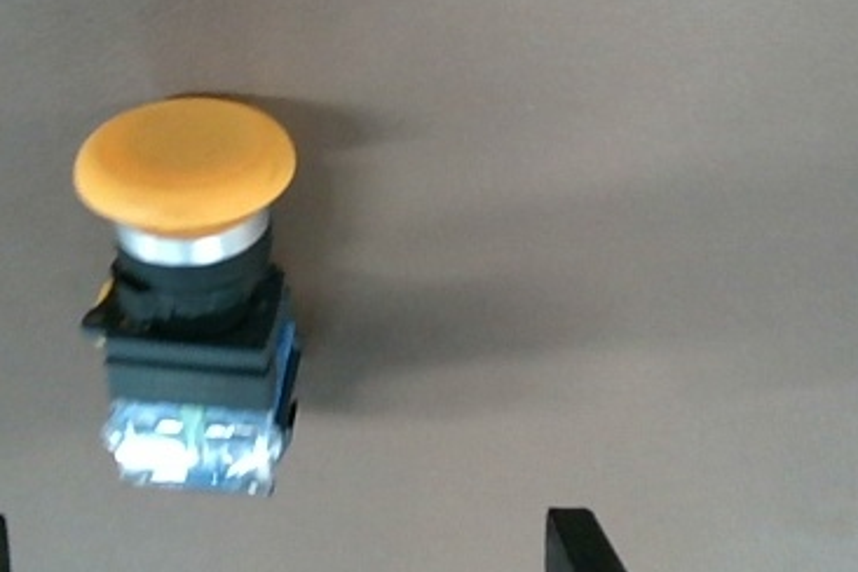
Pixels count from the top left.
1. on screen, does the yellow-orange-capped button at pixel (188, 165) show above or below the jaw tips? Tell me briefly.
In the shot, the yellow-orange-capped button at pixel (188, 165) is above the jaw tips.
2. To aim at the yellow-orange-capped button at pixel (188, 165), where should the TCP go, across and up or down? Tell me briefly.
Move the gripper 16 mm left and 66 mm up.
